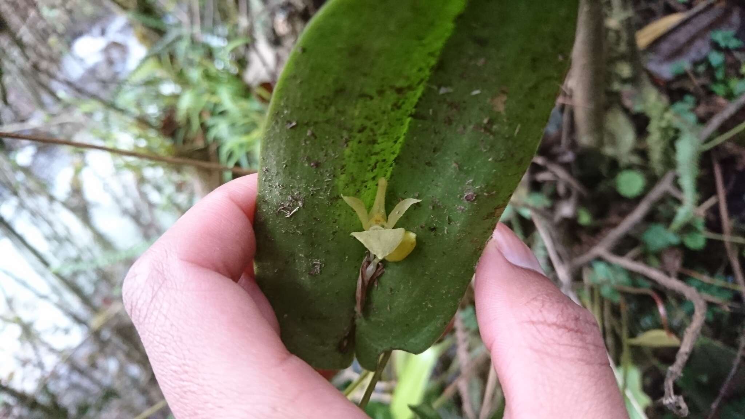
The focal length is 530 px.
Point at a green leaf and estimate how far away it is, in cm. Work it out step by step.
Pixel: (686, 175)
Endpoints: (682, 226), (688, 129)
Size in the image = √((688 - 682)² + (226 - 129)²) = 97 px
Physical size ≈ 6.6 cm
Depth = focal length · physical size / size in the image = 530 · 6.6 / 97 = 36.1 cm
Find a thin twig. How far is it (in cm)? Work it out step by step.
Pixel: (689, 330)
Endpoints: (653, 267), (688, 412)
Size in the image = √((688 - 653)² + (412 - 267)²) = 149 px
Physical size ≈ 7.3 cm
Depth = focal length · physical size / size in the image = 530 · 7.3 / 149 = 26.0 cm
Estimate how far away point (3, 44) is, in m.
0.40
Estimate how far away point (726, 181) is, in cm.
39.5
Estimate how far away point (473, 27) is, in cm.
15.1
